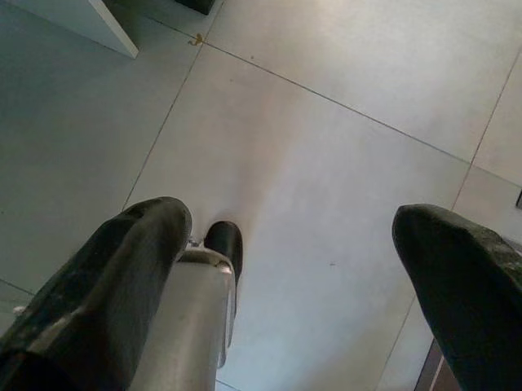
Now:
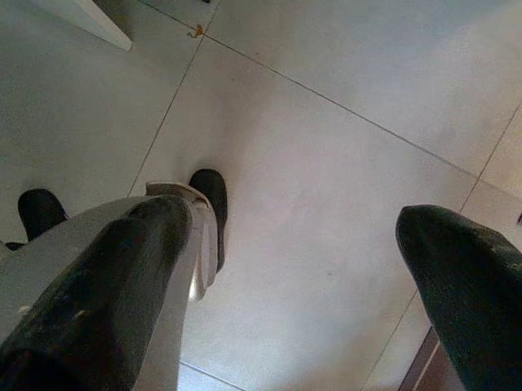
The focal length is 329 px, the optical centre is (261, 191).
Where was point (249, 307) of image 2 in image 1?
[254, 304]
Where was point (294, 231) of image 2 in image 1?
[296, 223]
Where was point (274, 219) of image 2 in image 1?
[275, 211]
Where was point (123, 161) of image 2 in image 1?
[129, 160]
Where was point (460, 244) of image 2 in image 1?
on the gripper
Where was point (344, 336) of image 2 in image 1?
[353, 332]
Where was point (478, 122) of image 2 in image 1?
[464, 111]
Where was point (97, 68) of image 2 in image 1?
[106, 75]
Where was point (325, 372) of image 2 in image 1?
[335, 373]
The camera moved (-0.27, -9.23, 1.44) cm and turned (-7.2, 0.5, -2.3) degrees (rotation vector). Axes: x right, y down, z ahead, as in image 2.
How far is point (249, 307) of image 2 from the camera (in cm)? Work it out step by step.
Match in image 1: (254, 304)
Lens distortion: small
With the camera's turn undone = (254, 304) rotated by (7.2, -0.5, 2.3) degrees = (248, 259)
Shift in y = 259 − 307 = -48 px
Pixels from centre = 259 − 191 = 68 px
Depth = (focal length × move down − pixels from centre × move ahead) / shift = (329 × (-9.23) − 68 × 1.44) / (-48) = (-3036.67 − 97.92) / (-48) = -3134.59 / (-48) = 65.3 cm
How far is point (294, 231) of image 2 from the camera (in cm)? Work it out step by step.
Match in image 1: (296, 223)
Lens distortion: small
With the camera's turn undone = (296, 223) rotated by (7.2, -0.5, 2.3) degrees = (292, 183)
Shift in y = 183 − 231 = -48 px
Pixels from centre = 183 − 191 = -8 px
Depth = (focal length × move down − pixels from centre × move ahead) / shift = (329 × (-9.23) − (-8) × 1.44) / (-48) = (-3036.67 − (-11.52)) / (-48) = -3025.15 / (-48) = 63.0 cm
